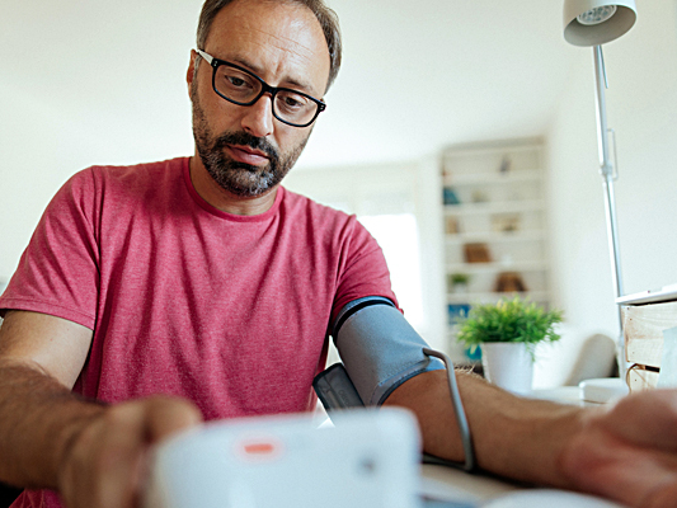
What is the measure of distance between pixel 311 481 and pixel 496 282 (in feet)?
18.8

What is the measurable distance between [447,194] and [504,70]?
6.34 ft

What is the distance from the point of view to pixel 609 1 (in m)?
1.34

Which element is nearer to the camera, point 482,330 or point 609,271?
point 482,330

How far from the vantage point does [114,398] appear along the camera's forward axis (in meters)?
0.80

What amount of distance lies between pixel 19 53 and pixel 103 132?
4.60ft

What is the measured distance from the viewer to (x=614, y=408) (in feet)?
1.14

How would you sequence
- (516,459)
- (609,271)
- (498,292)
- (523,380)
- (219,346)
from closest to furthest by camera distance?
(516,459)
(219,346)
(523,380)
(609,271)
(498,292)

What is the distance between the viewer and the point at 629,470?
31 cm

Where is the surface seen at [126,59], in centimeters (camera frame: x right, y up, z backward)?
(-148, 136, -370)

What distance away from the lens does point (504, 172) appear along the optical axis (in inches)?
223

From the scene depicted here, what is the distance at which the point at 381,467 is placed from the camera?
23 centimetres

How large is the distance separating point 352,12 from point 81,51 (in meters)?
1.87

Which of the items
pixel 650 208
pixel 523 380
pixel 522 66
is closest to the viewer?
pixel 523 380

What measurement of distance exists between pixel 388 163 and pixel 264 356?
5.56 m

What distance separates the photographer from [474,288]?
5766 millimetres

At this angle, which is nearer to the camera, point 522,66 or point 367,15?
point 367,15

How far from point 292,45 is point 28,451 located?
76cm

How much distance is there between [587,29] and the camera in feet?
4.90

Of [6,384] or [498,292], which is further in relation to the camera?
[498,292]

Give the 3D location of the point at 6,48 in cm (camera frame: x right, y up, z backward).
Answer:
(-222, 137, -354)

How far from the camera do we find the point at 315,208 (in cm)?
105

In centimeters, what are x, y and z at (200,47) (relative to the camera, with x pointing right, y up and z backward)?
(-27, 40, -102)
